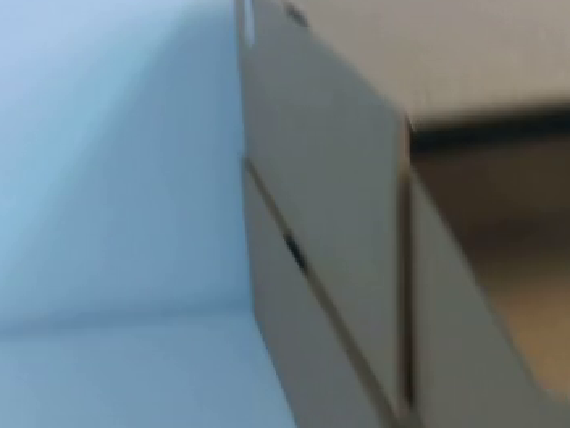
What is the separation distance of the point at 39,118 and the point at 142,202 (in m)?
0.09

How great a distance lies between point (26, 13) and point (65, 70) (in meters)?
0.04

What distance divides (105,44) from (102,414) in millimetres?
244

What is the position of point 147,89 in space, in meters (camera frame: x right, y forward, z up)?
(-0.092, 0.668, 0.084)

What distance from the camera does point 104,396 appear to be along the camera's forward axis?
2.219 feet

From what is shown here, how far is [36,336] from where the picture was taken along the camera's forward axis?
757mm

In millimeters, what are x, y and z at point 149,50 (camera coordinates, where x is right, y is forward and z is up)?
(-89, 655, 108)

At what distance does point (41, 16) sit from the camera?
64.0cm

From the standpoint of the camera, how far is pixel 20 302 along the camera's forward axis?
2.414 ft

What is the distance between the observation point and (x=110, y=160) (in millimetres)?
689

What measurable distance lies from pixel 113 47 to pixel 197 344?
0.725ft

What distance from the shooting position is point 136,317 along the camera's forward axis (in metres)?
0.75

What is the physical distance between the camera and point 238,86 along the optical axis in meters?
0.67

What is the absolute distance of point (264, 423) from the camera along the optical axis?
24.70 inches

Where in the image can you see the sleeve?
(543,16)
